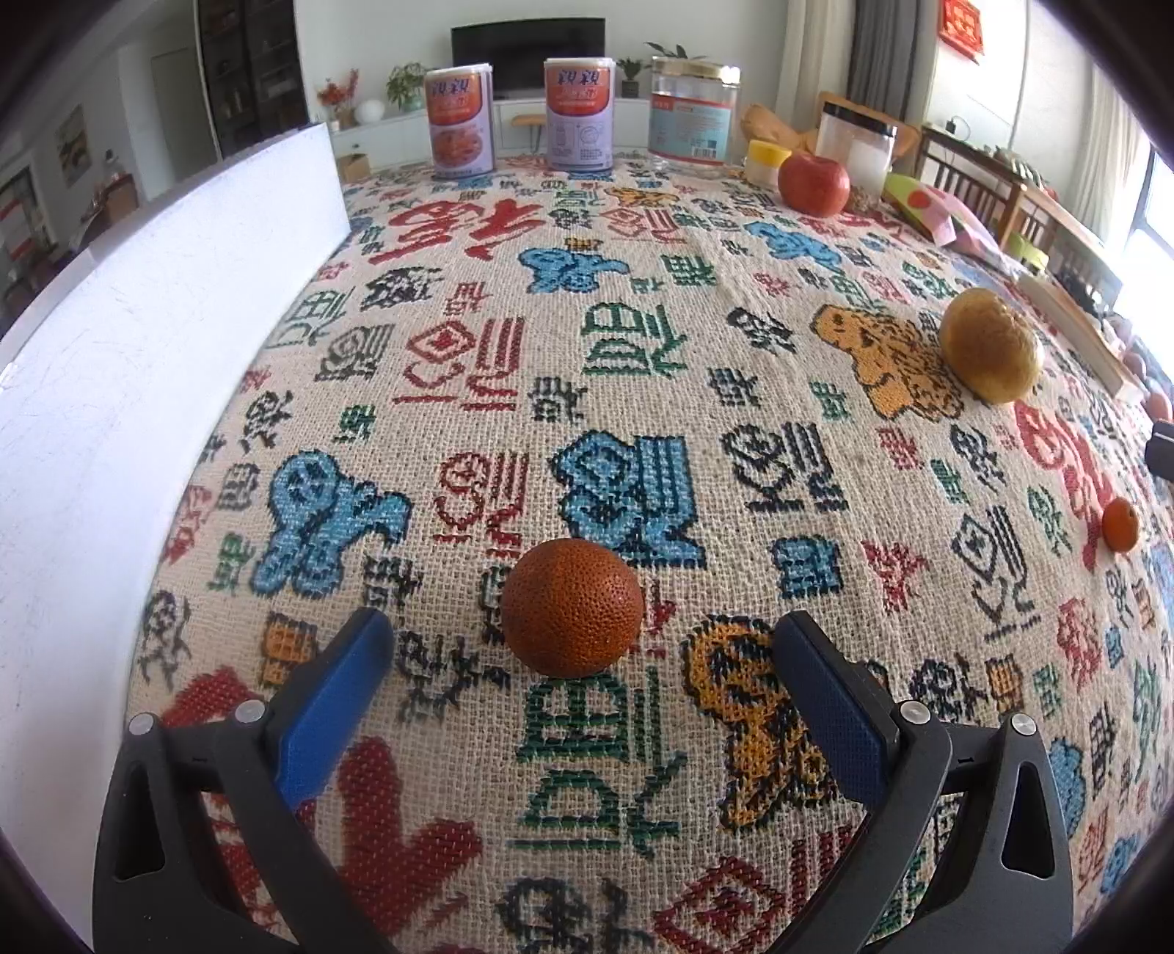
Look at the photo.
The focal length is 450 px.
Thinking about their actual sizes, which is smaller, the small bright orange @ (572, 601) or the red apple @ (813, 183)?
The small bright orange.
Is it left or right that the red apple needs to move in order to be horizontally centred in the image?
Left.
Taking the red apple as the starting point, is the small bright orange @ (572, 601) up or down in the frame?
Down.
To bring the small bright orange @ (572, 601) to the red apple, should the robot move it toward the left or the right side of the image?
Right.
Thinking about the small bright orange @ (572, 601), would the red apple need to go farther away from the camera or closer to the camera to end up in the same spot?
Closer.
